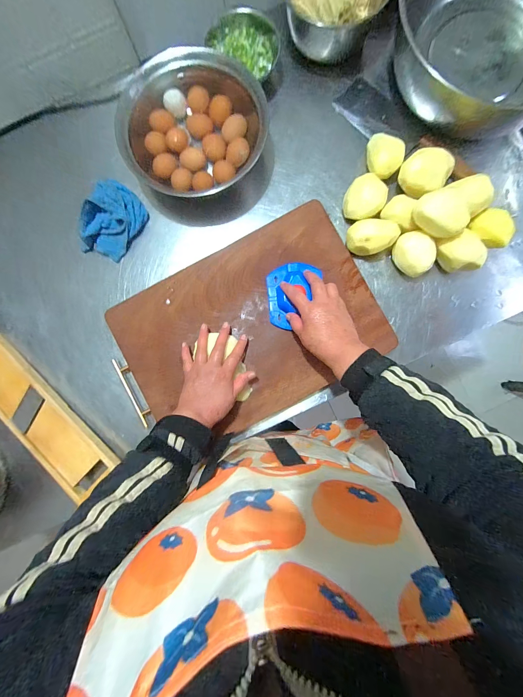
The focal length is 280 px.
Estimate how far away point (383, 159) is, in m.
0.52
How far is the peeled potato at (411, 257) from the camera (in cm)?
53.6
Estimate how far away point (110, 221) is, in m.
0.54
